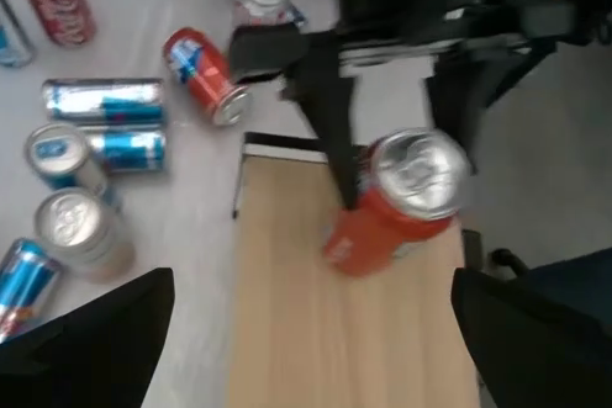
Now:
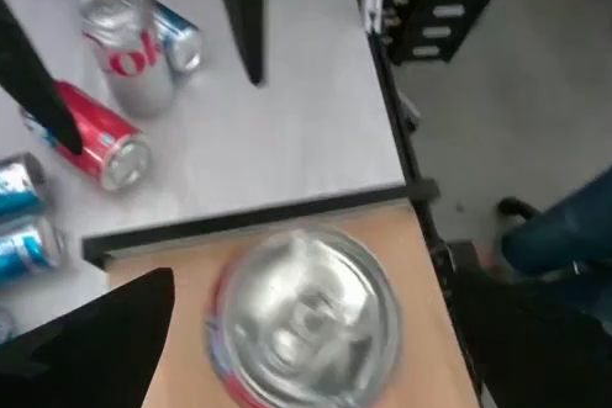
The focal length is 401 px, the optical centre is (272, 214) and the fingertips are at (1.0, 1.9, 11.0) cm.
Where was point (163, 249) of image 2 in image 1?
[282, 157]
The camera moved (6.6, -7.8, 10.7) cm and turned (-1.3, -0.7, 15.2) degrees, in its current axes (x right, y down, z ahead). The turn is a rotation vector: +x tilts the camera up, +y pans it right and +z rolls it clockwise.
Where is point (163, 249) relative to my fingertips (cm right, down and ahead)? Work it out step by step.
In image 1: (282, 157)
Lens distortion: small
With the camera's turn undone = (282, 157) rotated by (1.3, 0.7, -15.2) degrees = (270, 147)
Parallax in x = 270 − 163 = 107 px
Pixels from centre = 270 − 272 = -2 px
Depth = (focal length × move right − pixels from centre × move ahead) ÷ parallax = (401 × 6.6 − (-2) × 10.7) ÷ 107 = (2646.6 − (-21.4)) ÷ 107 = 2668 ÷ 107 = 24.9 cm
Right of the camera = (x − centre x) × depth ÷ focal length = (163 − 272) × 24.9 ÷ 401 = -6.8 cm
Down from the camera = (y − centre y) × depth ÷ focal length = (249 − 214) × 24.9 ÷ 401 = 2.2 cm
From the fingertips = (right, down, depth) − fingertips = (-6.8, 2.2, 24.9) − (1.0, 1.9, 11.0) = (-7.8, 0.3, 13.9) cm
Between the fingers? no
